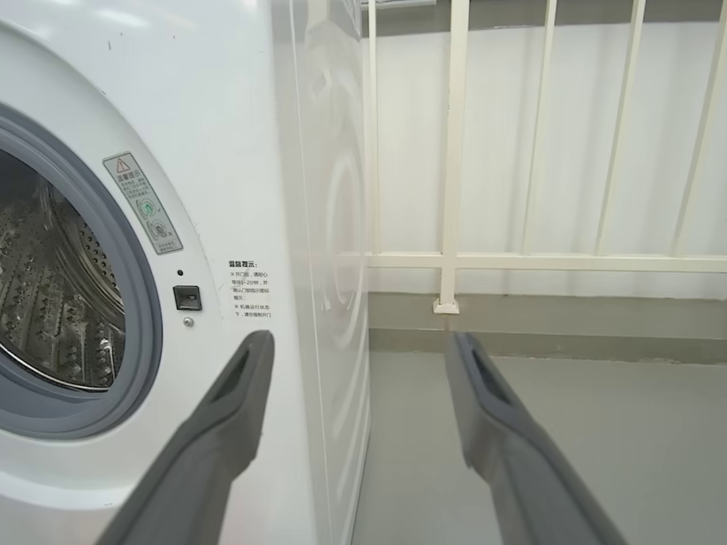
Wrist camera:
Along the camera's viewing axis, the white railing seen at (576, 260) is 1282mm out.
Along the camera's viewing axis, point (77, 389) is 528mm out.
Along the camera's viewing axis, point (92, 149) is 342mm out.
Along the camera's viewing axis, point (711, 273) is 1354mm out.
